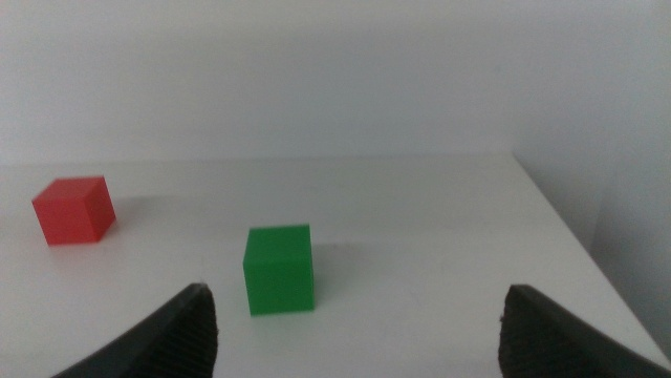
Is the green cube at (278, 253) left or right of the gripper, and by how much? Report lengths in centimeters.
5 to the left
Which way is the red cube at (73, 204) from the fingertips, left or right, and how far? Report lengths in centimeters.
26 to the left
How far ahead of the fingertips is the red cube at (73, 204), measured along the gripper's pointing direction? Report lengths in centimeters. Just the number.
32
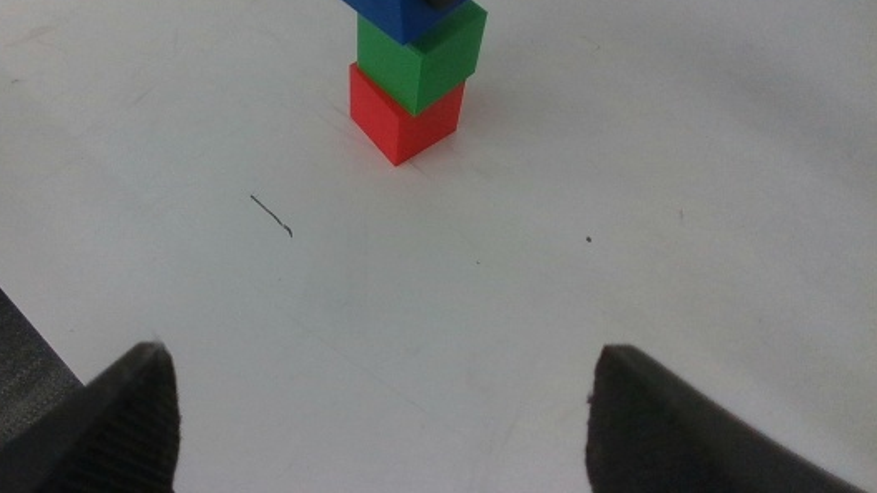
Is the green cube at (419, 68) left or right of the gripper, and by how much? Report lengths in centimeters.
3 to the right
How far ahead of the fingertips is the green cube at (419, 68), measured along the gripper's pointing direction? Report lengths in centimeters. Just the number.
29
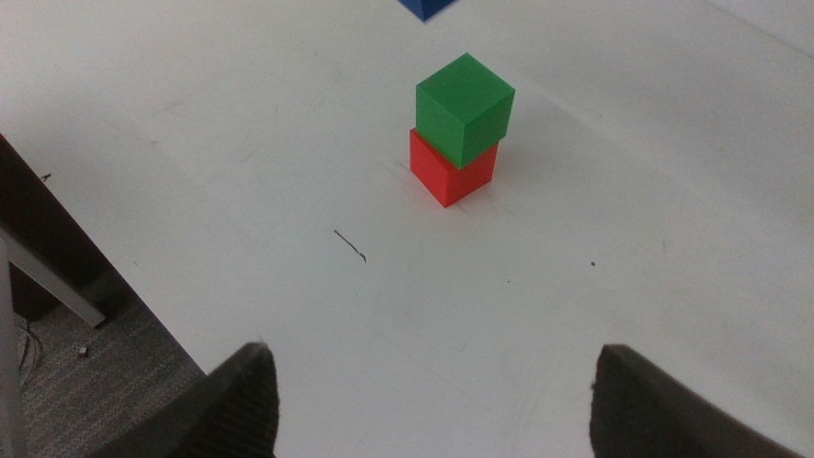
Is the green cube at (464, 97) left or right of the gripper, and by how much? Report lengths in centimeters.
3 to the right
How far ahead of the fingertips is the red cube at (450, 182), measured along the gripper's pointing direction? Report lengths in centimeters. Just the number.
33
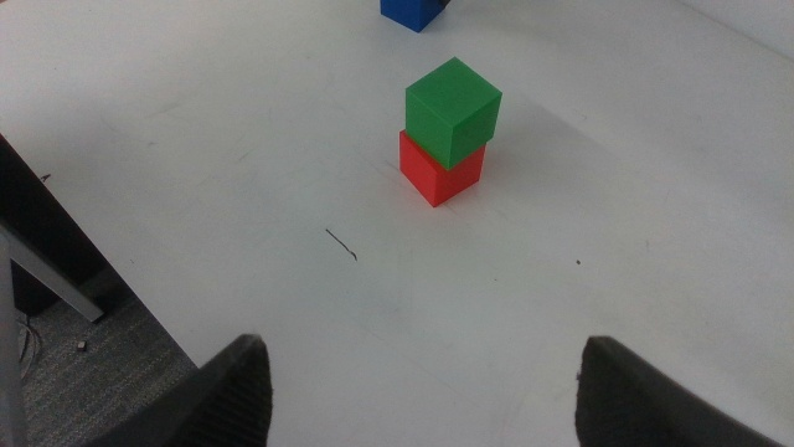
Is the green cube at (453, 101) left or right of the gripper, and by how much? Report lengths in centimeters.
3 to the right
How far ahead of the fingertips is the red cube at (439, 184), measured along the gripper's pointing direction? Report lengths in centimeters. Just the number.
33
